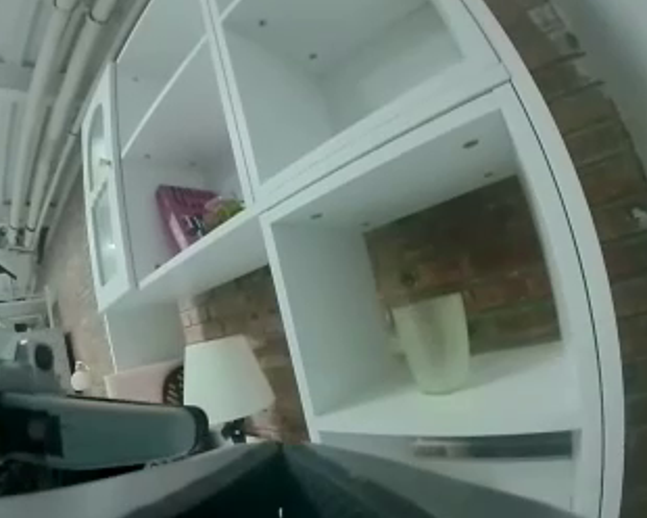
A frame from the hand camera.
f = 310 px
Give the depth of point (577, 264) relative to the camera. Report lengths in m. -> It's about 0.194 metres away.
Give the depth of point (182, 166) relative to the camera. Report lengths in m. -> It's about 0.767 metres away.
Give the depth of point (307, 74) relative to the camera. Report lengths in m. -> It's about 0.561 metres away.
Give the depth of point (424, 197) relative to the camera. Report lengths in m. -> It's about 0.424 metres away.
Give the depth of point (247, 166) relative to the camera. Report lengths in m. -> It's about 0.379 metres away.
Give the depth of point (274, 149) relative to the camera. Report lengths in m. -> It's about 0.408 metres away.
